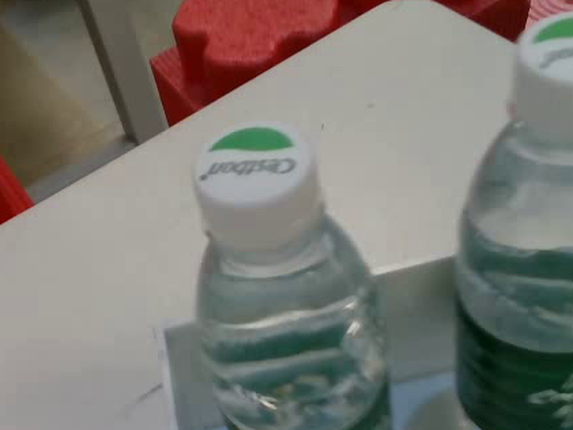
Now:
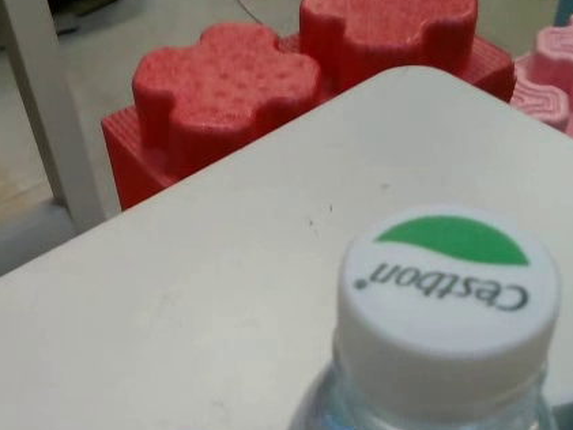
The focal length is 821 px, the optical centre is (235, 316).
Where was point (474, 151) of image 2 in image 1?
[451, 72]
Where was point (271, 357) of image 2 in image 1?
hidden
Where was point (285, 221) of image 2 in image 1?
hidden
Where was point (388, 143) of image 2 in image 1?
[378, 68]
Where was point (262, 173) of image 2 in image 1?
[268, 100]
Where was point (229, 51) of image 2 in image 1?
out of view
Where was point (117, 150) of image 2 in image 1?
[164, 86]
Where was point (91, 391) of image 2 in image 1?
[123, 278]
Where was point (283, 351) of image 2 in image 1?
hidden
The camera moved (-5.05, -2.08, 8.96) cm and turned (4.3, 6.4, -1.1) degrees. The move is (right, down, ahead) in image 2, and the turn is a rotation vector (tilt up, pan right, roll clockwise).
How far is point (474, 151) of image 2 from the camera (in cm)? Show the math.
In image 1: (451, 72)
Lens distortion: small
With the camera's turn undone = (451, 72) rotated by (-4.3, -6.4, 1.1) degrees = (356, 146)
Parallax in x = 356 - 474 = -118 px
Pixels from centre = 356 - 235 = 121 px
Depth = (focal length × move right - pixels from centre × move ahead) / parallax = (821 × (-5.05) - 121 × 8.96) / (-118) = (-4146.05 - 1084.16) / (-118) = -5230.21 / (-118) = 44.3 cm
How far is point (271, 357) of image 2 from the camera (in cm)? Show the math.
In image 1: hidden, so can't triangulate
Depth ≈ 36.2 cm
